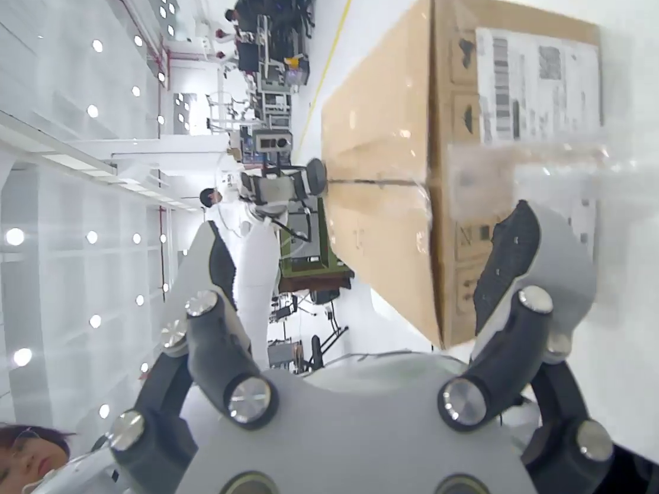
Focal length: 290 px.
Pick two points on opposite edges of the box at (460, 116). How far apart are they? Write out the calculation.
Real size ≈ 28.2 cm
Opposite edges: (363, 280), (525, 7)
Size in pixels = sqrt((525 - 363)^2 + (280 - 7)^2) = 317 px
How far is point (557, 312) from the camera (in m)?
0.073
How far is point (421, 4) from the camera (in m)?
0.171
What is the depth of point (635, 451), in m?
0.214
